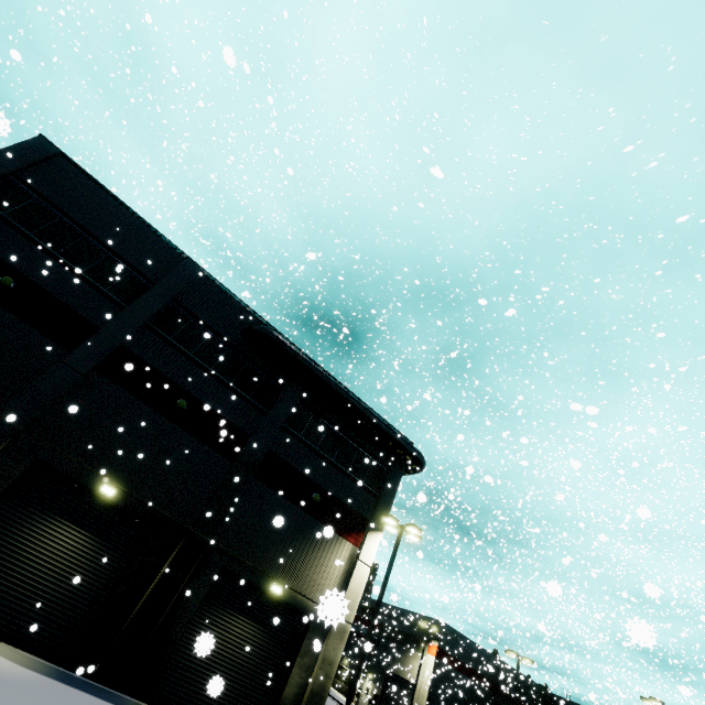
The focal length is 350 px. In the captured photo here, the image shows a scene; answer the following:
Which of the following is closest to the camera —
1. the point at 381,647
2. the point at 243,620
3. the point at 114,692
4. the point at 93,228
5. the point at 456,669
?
the point at 114,692

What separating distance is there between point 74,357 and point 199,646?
617 inches

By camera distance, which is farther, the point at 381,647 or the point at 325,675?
the point at 381,647

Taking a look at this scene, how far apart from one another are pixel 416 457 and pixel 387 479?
86.1 inches

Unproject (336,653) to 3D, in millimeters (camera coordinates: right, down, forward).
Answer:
(-717, 13521, 15820)

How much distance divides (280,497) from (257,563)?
9.24 feet

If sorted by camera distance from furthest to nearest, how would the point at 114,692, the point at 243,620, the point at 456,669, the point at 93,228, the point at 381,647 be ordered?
the point at 381,647, the point at 456,669, the point at 93,228, the point at 243,620, the point at 114,692

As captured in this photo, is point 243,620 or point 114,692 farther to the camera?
point 243,620

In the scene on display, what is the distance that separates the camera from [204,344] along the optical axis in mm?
17484

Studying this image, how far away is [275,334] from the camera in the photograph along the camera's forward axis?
18344mm

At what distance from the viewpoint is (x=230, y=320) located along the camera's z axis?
1858 centimetres

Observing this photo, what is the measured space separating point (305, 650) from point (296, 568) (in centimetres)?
317

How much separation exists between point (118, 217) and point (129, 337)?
9.08 meters

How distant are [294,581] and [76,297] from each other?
51.3ft

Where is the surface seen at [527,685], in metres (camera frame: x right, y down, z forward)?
(22.38, 42.72, 45.19)

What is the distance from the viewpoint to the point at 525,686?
45.4 meters

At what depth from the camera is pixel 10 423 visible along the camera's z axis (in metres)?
12.3

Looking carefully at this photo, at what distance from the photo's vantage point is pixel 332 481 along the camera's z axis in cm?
1875

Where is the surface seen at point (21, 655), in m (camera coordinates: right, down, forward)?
(-9.85, 9.03, 10.49)

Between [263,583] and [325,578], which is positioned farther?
[325,578]

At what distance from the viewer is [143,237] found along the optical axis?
57.2 ft

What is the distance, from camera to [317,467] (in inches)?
731

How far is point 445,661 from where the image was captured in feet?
44.8
